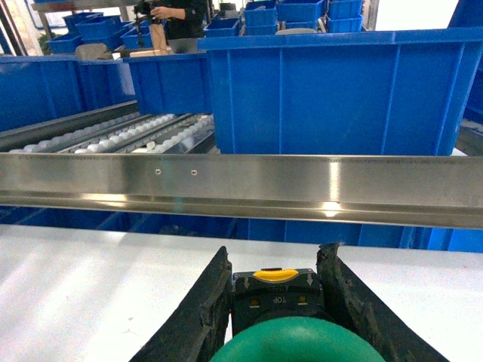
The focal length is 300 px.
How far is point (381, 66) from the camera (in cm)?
35.4
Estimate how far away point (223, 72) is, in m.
0.390
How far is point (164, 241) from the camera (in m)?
0.538
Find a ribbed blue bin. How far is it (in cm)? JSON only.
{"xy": [171, 83], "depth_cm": 88.7}
